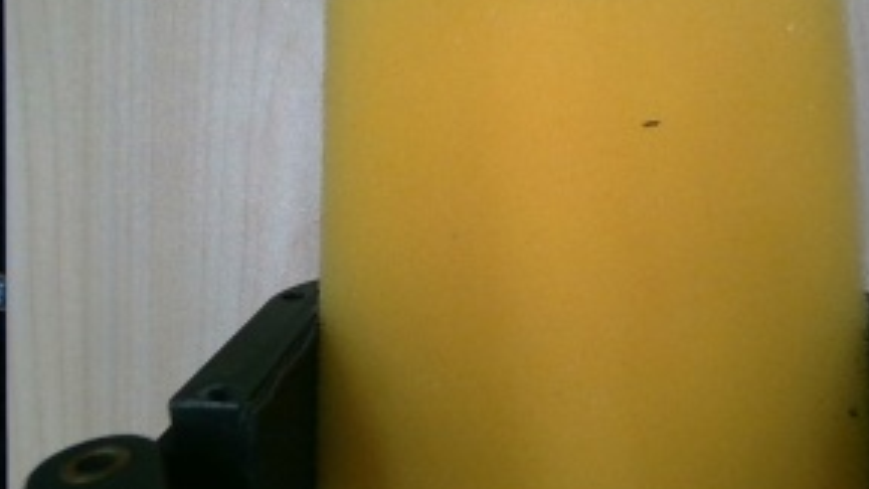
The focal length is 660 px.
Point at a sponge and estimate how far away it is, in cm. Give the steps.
Location: (592, 270)
Edge pixels: (324, 280), (861, 280)
Size in the image = 861 - 324 = 537 px
Actual size ~ 6.8 cm
Distance from the camera = focal length * actual size / size in the image = 660 * 6.8 / 537 = 8.4 cm
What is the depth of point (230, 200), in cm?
14.6
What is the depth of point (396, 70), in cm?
8.2
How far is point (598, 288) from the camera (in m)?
0.08
